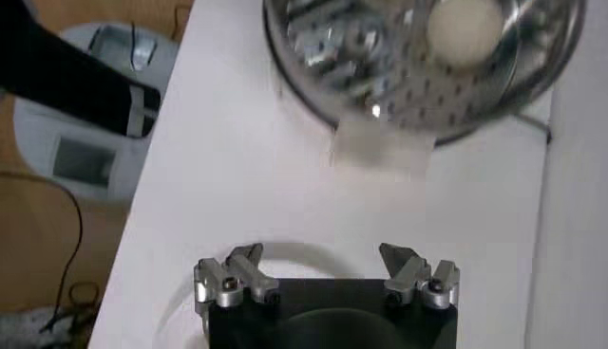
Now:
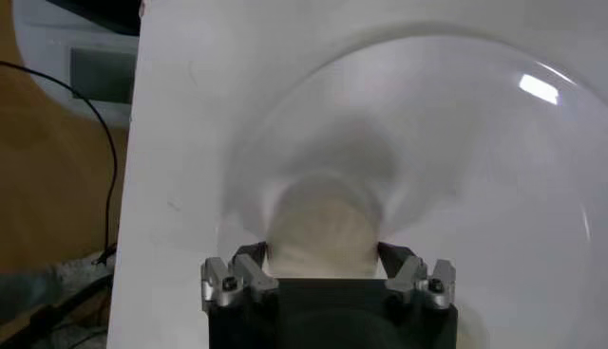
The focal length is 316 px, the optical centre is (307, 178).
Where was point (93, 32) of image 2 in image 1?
[85, 127]
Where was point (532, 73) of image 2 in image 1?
hidden
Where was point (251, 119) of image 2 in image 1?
[184, 283]
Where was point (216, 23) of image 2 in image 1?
[172, 222]
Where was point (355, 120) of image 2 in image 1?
hidden
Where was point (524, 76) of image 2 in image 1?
hidden
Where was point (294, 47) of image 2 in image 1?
[215, 243]
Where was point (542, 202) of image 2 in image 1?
out of view
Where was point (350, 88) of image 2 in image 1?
hidden
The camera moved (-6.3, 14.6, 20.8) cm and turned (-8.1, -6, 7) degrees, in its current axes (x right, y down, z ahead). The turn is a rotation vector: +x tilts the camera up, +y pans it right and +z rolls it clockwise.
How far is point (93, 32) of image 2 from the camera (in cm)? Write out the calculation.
Match in image 1: (85, 127)
Lens distortion: small
Corrected for the turn = (85, 127) rotated by (8.1, 6, -7) degrees = (119, 110)
Disparity in y = 110 - 32 = 78 px
Pixels from centre = 110 - 178 = -68 px
Depth = (focal length * move down - pixels from centre * move ahead) / disparity = (316 * 14.6 - (-68) * 20.8) / 78 = (4613.6 - (-1414.4)) / 78 = 6028 / 78 = 77.3 cm
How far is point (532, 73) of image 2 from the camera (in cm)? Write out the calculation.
Match in image 1: hidden, so can't triangulate
Estimated depth ~ 22.4 cm
